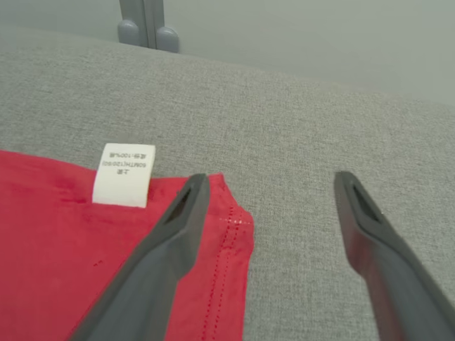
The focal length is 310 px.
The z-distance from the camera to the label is sixteen centimetres.
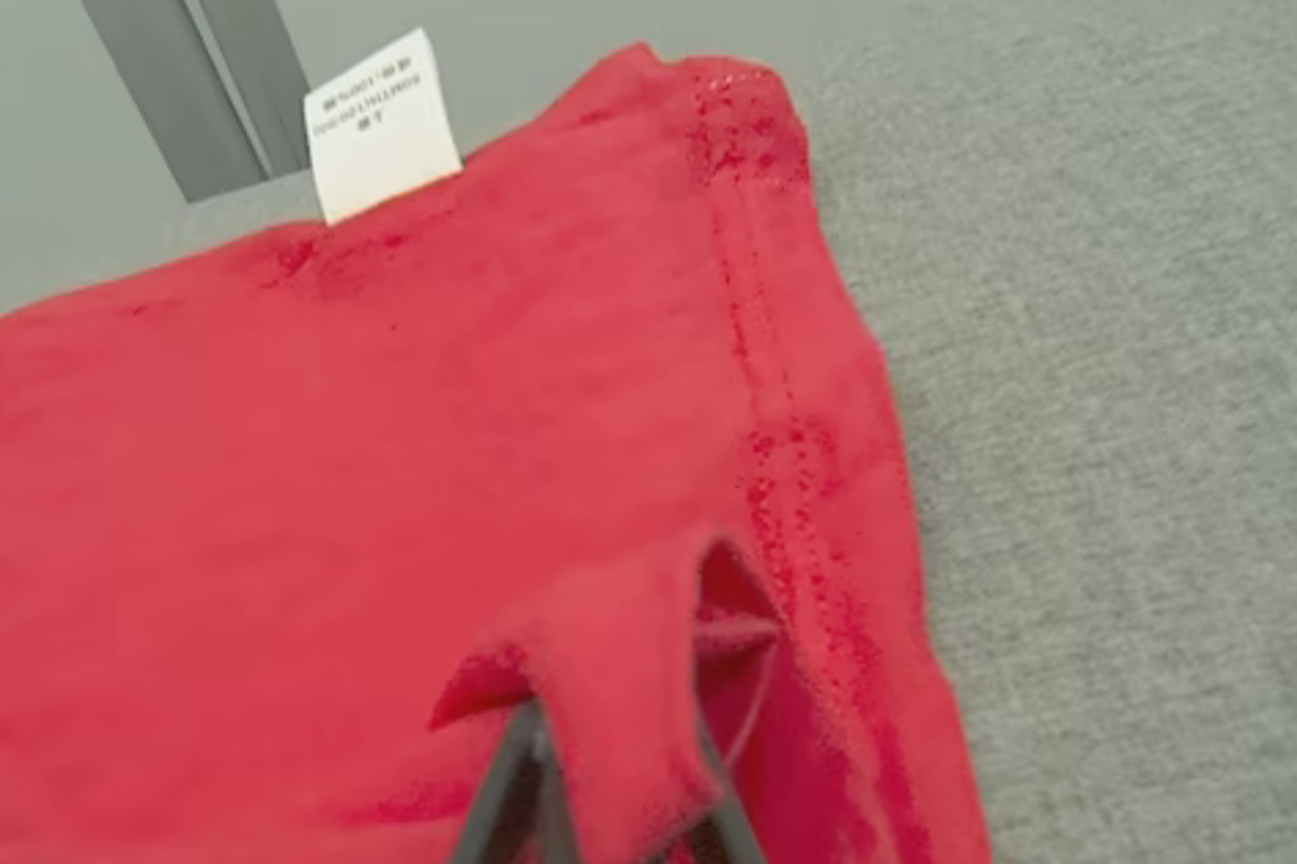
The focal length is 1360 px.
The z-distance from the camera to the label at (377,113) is twenty-four centimetres.
